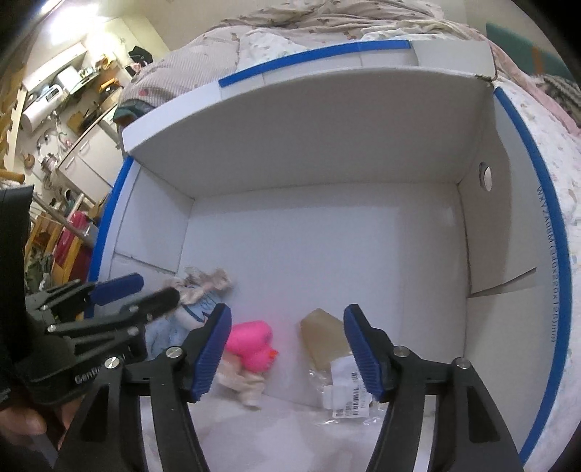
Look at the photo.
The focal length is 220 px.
1. Is point (390, 214) more than 7.8 centimetres from where the picture was taken?
(a) No
(b) Yes
b
2. Is point (350, 153) more than 7 centimetres from where the picture was taken?
(a) No
(b) Yes
b
3. Is point (358, 176) more than 50 centimetres from where the picture was taken?
(a) Yes
(b) No
b
4. Is point (406, 178) more than 25 centimetres from where the picture was taken?
(a) Yes
(b) No
b
5. Is point (345, 366) more than 24 centimetres from where the picture was taken?
(a) No
(b) Yes
a
